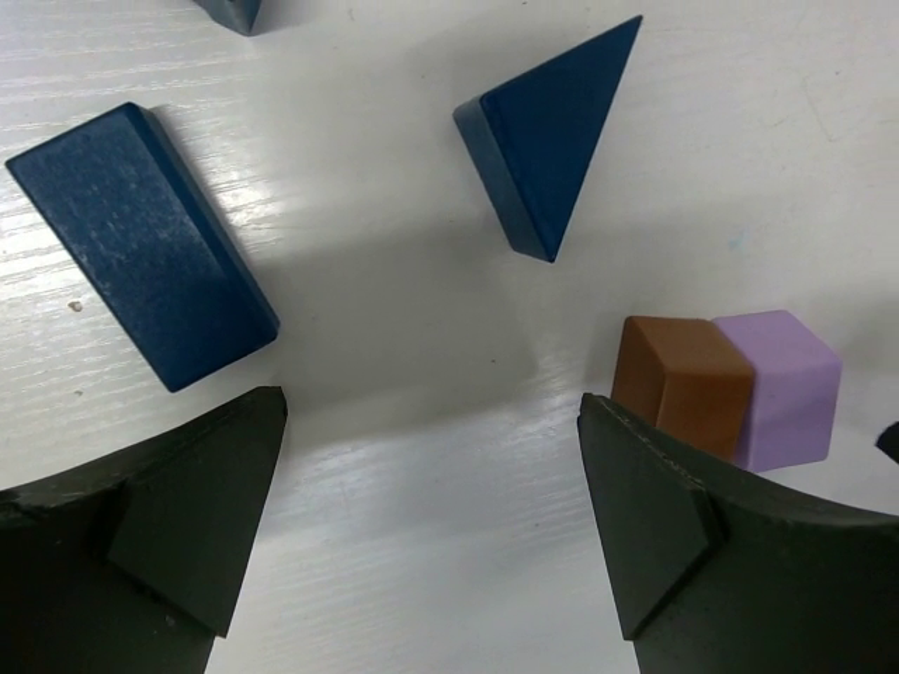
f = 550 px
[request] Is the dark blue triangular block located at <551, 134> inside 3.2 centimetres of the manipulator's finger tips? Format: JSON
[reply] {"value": false}
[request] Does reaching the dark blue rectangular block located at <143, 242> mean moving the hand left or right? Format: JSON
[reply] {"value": "left"}
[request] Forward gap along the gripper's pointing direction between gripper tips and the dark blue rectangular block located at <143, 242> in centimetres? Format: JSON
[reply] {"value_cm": 1.1}
